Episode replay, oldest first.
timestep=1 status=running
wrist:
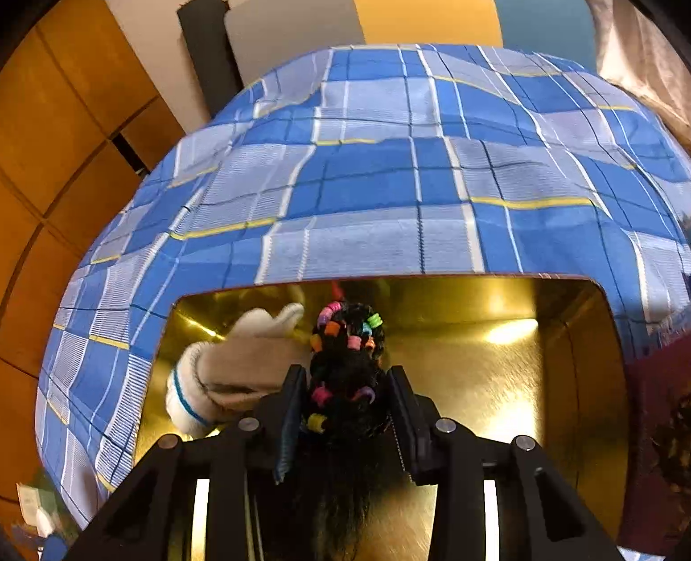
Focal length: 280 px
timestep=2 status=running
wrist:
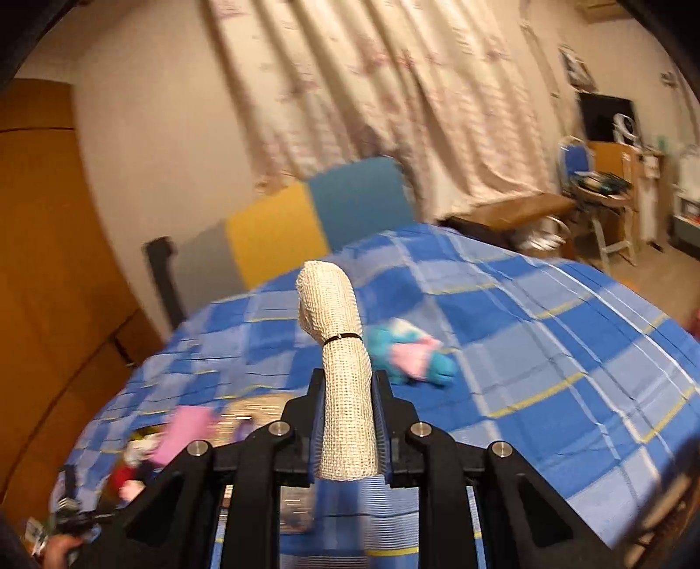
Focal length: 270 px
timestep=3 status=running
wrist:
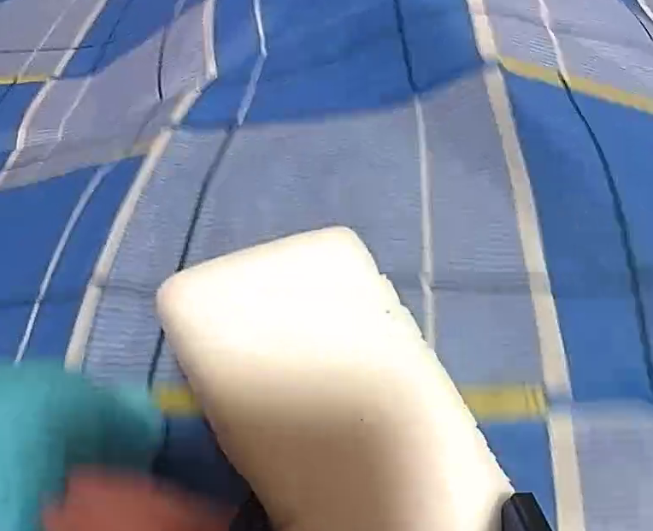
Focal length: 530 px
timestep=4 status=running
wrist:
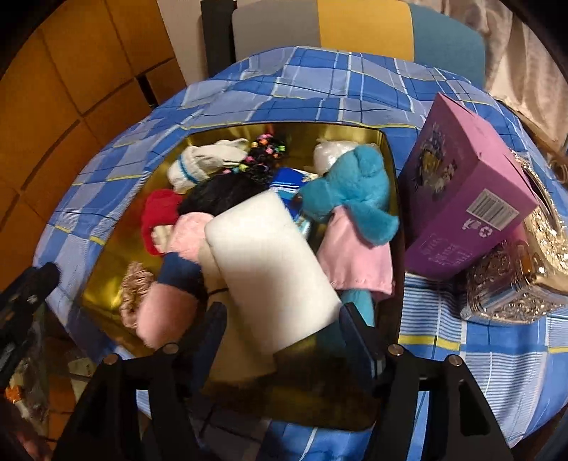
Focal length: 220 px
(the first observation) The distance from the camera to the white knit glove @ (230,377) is 136 mm.
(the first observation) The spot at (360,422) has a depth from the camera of 98 mm.
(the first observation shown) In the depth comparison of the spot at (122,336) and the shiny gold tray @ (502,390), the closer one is the shiny gold tray @ (502,390).
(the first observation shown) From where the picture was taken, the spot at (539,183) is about 201 mm away.
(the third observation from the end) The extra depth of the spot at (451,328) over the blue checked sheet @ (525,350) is 126 mm.
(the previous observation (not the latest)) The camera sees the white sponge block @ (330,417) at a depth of 105 mm.
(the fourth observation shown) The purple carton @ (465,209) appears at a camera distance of 89 mm.
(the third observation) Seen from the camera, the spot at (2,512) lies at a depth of 100 mm.
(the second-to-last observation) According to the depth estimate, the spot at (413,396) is 116 mm from the camera.
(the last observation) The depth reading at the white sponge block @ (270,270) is 126 mm.
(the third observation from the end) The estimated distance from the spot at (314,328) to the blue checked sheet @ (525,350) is 396 mm.
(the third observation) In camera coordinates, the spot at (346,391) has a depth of 110 mm.
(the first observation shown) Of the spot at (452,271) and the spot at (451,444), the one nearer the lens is the spot at (451,444).
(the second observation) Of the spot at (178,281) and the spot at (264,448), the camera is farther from the spot at (178,281).
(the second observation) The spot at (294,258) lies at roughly 1056 mm from the camera.
